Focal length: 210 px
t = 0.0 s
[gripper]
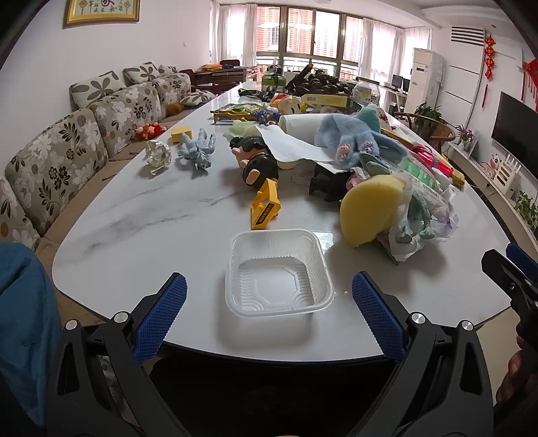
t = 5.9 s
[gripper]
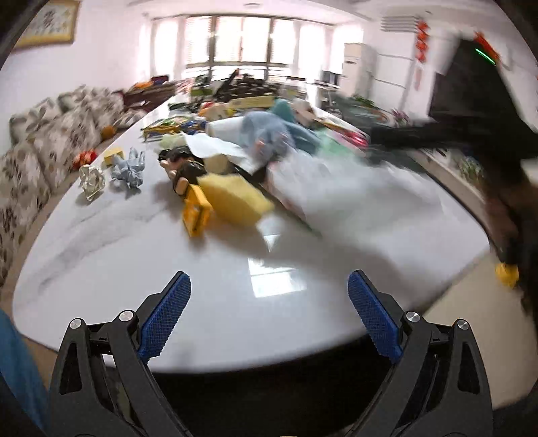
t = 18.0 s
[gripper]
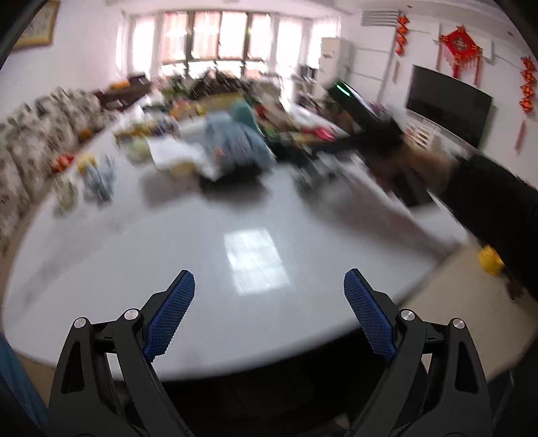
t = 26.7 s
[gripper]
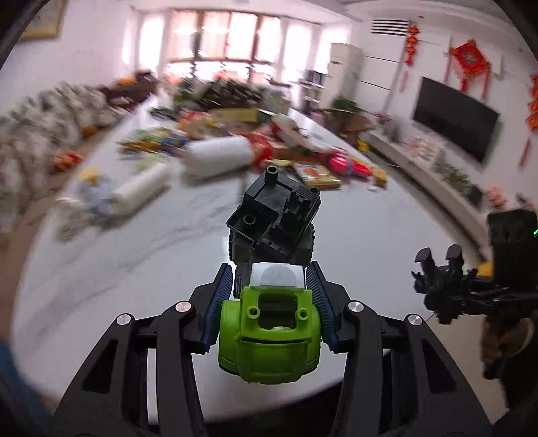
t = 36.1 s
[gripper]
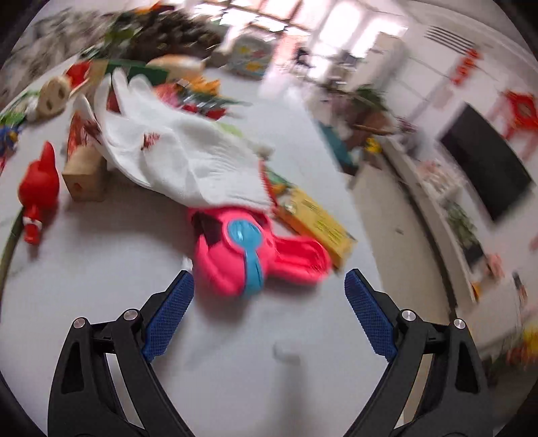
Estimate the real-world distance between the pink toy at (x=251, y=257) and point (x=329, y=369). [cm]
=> About 11.6 centimeters
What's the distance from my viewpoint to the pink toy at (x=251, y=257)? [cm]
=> About 11.1 centimeters
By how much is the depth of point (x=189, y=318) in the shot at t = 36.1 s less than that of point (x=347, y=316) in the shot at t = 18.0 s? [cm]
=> 3.7 centimeters
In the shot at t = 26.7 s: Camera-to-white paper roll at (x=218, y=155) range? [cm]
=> About 31.4 centimeters
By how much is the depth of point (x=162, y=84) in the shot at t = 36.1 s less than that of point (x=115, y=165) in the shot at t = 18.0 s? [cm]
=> 12.6 centimeters
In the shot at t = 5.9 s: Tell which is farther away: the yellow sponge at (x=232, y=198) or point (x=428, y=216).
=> Point (x=428, y=216)
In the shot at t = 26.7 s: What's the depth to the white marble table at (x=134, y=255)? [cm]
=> About 19.8 centimeters
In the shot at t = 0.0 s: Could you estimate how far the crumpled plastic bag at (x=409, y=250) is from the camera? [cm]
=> About 13.9 centimeters
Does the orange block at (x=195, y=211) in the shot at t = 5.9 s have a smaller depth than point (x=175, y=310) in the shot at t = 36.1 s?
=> Nope
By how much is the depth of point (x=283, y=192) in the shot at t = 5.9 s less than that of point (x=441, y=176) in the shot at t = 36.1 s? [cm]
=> 143.8 centimeters
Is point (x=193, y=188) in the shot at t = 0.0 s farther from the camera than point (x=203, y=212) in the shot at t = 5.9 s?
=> Yep
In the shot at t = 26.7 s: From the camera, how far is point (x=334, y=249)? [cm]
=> About 25.7 centimeters
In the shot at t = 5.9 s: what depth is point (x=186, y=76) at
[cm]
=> About 335.4 centimeters
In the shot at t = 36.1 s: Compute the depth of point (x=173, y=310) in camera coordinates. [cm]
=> About 8.2 centimeters
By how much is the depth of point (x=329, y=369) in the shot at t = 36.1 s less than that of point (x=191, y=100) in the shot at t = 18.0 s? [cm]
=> 52.1 centimeters
